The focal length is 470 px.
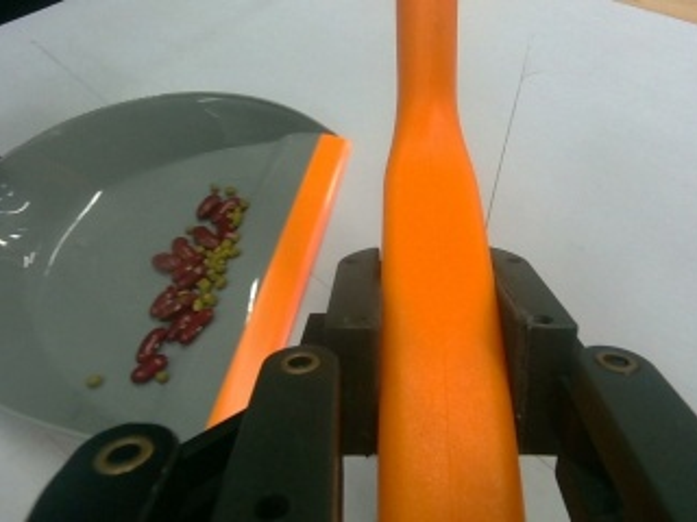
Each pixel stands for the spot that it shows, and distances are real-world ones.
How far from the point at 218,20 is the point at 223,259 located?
0.230m

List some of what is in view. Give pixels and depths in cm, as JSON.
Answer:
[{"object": "dustpan", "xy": [57, 238], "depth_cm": 24.5}, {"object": "orange lip", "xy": [286, 262], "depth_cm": 21.5}]

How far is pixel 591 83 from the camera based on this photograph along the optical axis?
266 mm

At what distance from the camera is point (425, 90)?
12.7 centimetres

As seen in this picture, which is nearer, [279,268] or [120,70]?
[279,268]

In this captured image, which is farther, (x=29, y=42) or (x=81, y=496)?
(x=29, y=42)

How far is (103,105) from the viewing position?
31.2cm

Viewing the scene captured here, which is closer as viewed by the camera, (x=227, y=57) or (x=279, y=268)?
(x=279, y=268)

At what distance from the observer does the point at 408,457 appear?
0.071 metres

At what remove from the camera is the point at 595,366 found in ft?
0.221

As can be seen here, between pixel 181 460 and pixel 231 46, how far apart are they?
0.330 meters

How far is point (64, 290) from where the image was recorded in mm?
224

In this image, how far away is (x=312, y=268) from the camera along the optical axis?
0.212 meters

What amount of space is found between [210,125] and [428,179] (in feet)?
0.666

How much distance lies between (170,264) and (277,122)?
105 millimetres

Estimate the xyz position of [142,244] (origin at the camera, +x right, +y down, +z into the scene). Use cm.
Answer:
(-9.8, -0.8, 23.5)

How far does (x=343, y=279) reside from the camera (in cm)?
9.6

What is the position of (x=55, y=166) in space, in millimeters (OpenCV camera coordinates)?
(-159, -52, 269)
